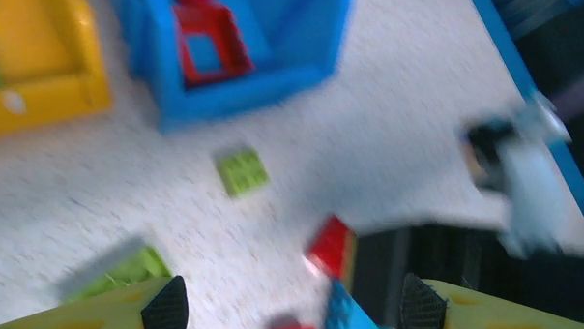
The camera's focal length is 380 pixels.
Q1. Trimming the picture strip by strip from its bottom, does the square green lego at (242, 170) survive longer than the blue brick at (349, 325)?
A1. Yes.

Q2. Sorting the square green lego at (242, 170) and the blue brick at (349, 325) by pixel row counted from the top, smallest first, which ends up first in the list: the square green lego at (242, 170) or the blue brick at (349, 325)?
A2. The square green lego.

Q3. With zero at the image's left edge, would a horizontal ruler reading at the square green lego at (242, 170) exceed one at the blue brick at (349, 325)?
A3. No.

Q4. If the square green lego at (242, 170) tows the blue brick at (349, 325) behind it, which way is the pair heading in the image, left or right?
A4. Left.

